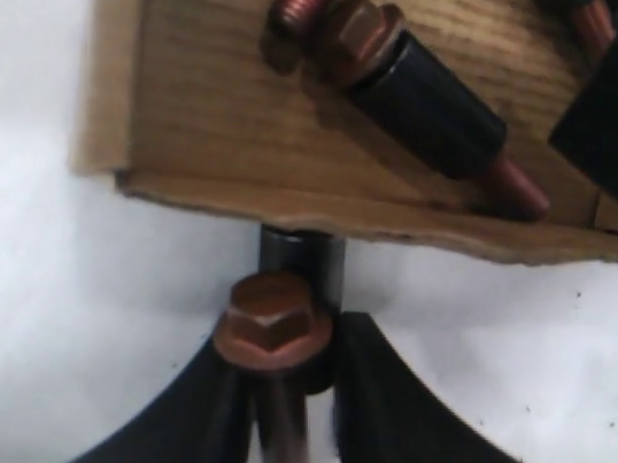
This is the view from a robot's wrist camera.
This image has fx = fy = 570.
Calculate the distance from the cardboard box at (198, 132) to the bolt at (272, 334). Report lengths in centimetres. Leave out the unit.
4.2

Calculate the distance from the point at (340, 177) to the point at (71, 176). Report lengths in centimetres. Leave out the unit.
5.5

Calculate the distance from the point at (517, 24) to the point at (411, 416). Report lengths in centimetres. Leave out the unit.
10.4

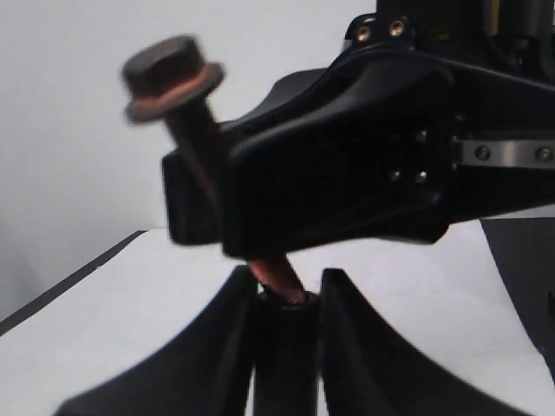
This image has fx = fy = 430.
Calculate the distance from the black sleeve at (281, 360) to the bolt at (192, 144). Report lengths in centimetres. Leave out the unit.
5.7

Calculate the distance from the point at (390, 256) to the point at (277, 403). Report lengths in centimetres. Leave out the unit.
50.6

Calculate the distance from the point at (257, 399) to the point at (154, 289). Report lengths in centimetres. Leave out the unit.
53.2

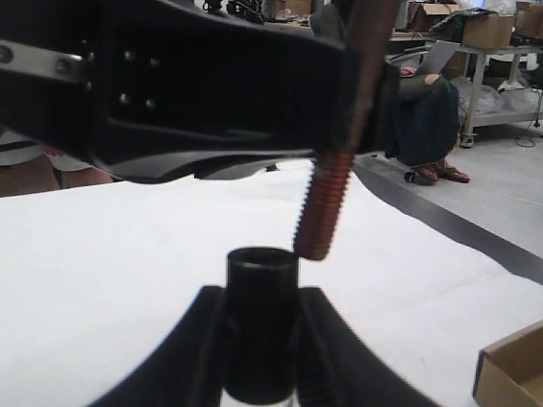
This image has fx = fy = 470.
Calculate the distance from the point at (501, 45) to the sleeve at (262, 270). Report lengths in centimetres. Leave out the unit.
360.8

Calculate the distance from the point at (413, 17) to the point at (434, 150). Report lengths in centimetres. Leave out the unit.
136.3

Calculate the distance from the point at (533, 239) to the point at (526, 92). Report lengths in centimetres. Leave out the unit.
183.9

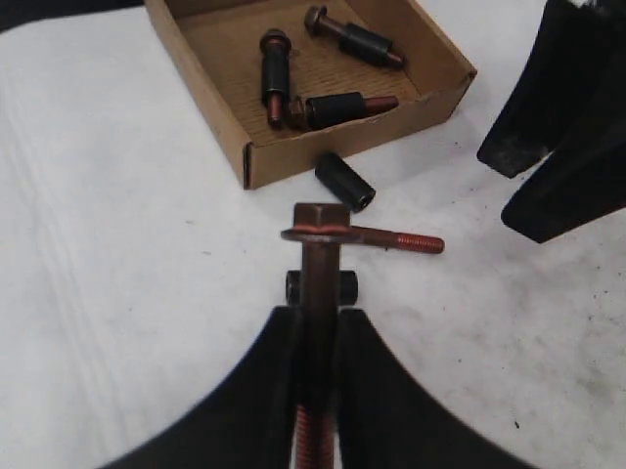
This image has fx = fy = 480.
Calculate the distance from the bolt at (317, 255) to the point at (526, 87). Report lengths in centimetres. Leave out the unit.
13.2

Calculate the distance from the point at (567, 76) to the point at (531, 64). Report lengths in centimetres. Leave out the unit.
1.5

Calculate the distance from the point at (29, 374) to the point at (600, 234). Report lengths in centimetres. Leave out the unit.
31.1

